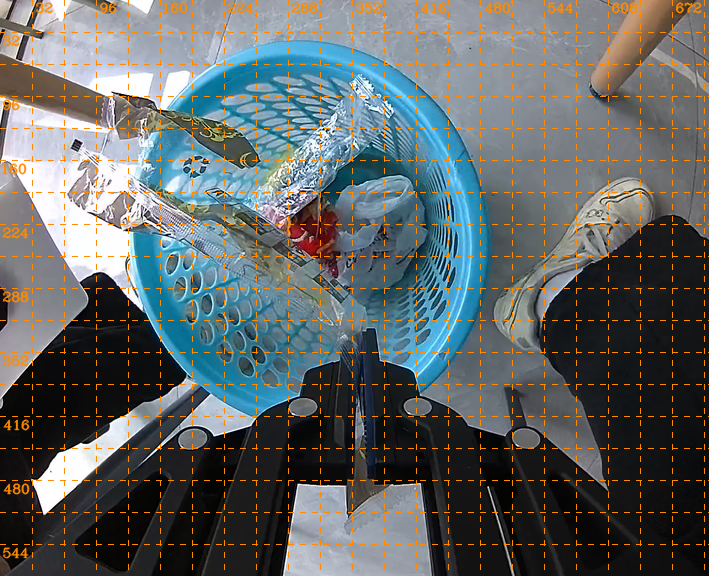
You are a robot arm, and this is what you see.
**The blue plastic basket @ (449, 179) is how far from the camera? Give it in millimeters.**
197 millimeters or so.

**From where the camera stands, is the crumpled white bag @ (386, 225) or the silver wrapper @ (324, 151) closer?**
The silver wrapper, it seems.

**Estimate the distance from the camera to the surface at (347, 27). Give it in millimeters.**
It's about 389 millimeters away.

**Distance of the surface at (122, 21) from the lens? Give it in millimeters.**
Close to 456 millimeters.

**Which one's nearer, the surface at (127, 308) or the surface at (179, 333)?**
I'd say the surface at (179, 333).

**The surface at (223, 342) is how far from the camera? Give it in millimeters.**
It's roughly 290 millimeters from the lens.

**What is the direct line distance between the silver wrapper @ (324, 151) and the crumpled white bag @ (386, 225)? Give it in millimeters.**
About 127 millimeters.

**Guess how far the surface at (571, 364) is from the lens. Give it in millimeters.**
It's roughly 256 millimeters from the lens.

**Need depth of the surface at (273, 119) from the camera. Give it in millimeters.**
Somewhere near 289 millimeters.

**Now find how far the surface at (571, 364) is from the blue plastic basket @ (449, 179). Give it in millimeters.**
Looks like 194 millimeters.

